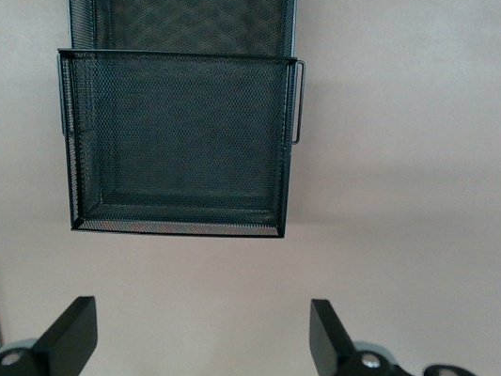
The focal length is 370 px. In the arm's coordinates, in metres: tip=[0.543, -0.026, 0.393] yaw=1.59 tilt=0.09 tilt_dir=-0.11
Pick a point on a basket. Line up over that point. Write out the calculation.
Basket: pixel (179, 70)
Spot straight below the gripper: (223, 163)
Offset right in the picture: about -0.060 m
Offset up in the picture: about 0.134 m
Picture right, in the arm's axes = (cos(yaw), sin(yaw)) = (cos(1.59), sin(1.59)) = (-0.019, 1.000)
Picture up, in the arm's axes = (-sin(yaw), cos(yaw)) = (-1.000, -0.019)
Move = offset right * picture right + offset up * picture up = -0.060 * (-0.019, 1.000) + 0.134 * (-1.000, -0.019) = (-0.133, -0.063) m
Target = tip + move = (0.543, -0.026) + (-0.133, -0.063) = (0.410, -0.089) m
Distance to move = sqrt((-0.133)^2 + (-0.063)^2) = 0.147 m
Lined up before moving (within 0.02 m)? 0.147 >= 0.02, so no
